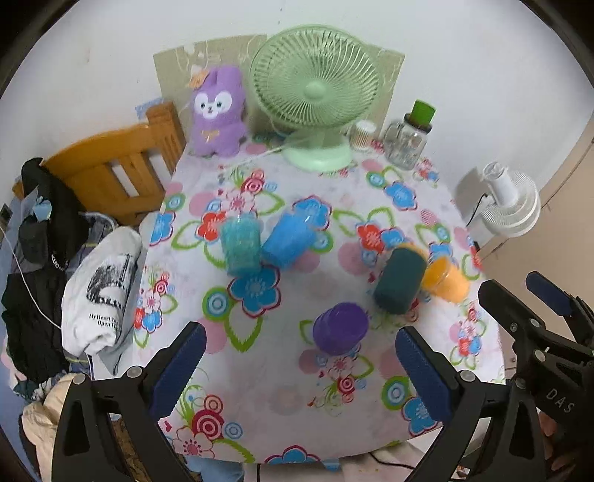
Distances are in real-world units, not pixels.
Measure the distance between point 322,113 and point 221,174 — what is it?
26.7cm

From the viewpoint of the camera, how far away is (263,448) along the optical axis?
24.2 cm

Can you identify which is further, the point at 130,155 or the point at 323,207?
the point at 130,155

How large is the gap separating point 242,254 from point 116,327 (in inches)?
14.59

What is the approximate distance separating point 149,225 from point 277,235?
0.48 metres

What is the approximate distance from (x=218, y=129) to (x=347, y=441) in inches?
25.30

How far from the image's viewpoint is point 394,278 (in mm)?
325

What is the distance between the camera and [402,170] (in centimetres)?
52.3

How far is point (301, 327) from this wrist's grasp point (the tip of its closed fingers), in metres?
0.21

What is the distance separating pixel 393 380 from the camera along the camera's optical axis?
0.30m

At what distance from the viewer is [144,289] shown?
0.34m

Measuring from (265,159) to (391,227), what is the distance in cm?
32.4

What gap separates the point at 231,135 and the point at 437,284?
51.9cm

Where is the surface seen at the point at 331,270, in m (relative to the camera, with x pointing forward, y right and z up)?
(0.380, 0.054, -0.021)

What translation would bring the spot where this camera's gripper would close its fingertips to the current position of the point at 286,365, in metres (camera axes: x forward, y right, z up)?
(0.176, -0.019, -0.121)

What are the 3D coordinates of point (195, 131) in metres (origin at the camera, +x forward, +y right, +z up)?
(0.436, -0.245, 0.301)

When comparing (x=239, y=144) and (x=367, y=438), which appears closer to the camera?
(x=367, y=438)

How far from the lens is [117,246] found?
50.3 cm

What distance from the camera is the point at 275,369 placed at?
0.30m

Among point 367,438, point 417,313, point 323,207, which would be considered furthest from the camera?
point 323,207

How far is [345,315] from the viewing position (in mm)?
265

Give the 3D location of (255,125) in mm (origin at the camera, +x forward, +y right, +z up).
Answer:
(535, -117, 361)

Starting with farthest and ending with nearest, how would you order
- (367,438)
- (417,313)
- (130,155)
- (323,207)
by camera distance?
(130,155) → (323,207) → (417,313) → (367,438)

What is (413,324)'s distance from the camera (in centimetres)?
34.3

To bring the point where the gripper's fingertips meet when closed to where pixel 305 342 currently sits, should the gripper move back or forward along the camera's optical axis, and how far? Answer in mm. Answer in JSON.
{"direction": "forward", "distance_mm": 193}

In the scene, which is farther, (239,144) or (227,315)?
(239,144)

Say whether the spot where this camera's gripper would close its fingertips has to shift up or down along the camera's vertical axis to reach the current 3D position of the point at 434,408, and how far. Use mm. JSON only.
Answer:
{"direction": "down", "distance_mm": 22}
